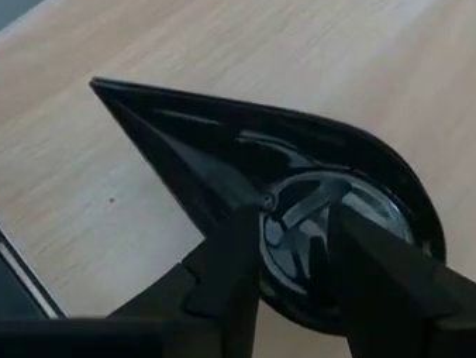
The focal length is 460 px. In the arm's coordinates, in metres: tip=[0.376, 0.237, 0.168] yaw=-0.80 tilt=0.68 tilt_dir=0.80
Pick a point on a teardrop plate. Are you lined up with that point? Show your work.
Teardrop plate: at (280, 196)
Where the gripper would land if lowered vertically: (297, 229)
Error right in the picture ≈ -0.004 m
Error up in the picture ≈ 0.008 m
Picture right, in the arm's axes = (cos(yaw), sin(yaw)) = (cos(-0.80), sin(-0.80)) = (0.697, -0.717)
Picture up, in the arm's axes = (-sin(yaw), cos(yaw)) = (0.717, 0.697)
Move = error right × picture right + error up × picture up = -0.004 × (0.697, -0.717) + 0.008 × (0.717, 0.697) = (0.003, 0.008) m
New position = tip + move = (0.376, 0.237) + (0.003, 0.008) = (0.379, 0.245) m
Length of the move = √(0.003² + 0.008²) = 0.009 m
Lined up (within 0.02 m)? 0.009 < 0.02, so yes
